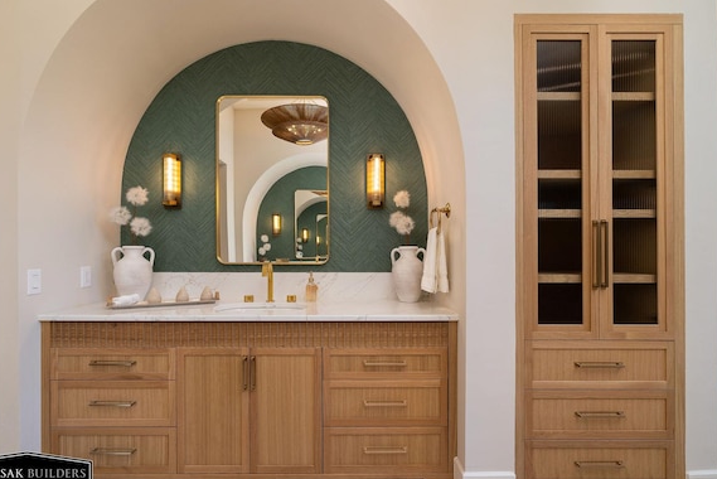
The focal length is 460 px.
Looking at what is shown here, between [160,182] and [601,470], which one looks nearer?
[601,470]

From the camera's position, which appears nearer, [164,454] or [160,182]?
[164,454]

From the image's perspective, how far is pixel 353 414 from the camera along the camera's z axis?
2.24m

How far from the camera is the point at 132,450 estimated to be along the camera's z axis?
86.0 inches

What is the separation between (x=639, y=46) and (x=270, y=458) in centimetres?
264

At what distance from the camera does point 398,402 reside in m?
2.24

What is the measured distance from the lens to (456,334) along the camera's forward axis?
226 centimetres

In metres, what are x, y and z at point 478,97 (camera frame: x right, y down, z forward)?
(0.55, -0.65, 2.16)

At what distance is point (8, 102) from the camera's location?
2108mm

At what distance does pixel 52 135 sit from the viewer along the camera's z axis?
89.8 inches

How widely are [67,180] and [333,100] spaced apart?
160 cm

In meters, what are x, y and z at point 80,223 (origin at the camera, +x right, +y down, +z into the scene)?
(-1.56, -0.09, 2.54)

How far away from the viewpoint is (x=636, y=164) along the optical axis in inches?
87.3

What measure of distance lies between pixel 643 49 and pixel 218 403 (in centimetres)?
264

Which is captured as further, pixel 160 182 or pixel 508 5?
pixel 160 182

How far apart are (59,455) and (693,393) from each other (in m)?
3.01

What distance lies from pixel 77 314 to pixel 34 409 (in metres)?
0.48

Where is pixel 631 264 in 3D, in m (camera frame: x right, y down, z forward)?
(1.28, 0.12, 2.21)

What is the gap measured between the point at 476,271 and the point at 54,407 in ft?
6.96

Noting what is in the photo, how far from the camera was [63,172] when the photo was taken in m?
2.39

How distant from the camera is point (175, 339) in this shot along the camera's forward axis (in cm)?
222
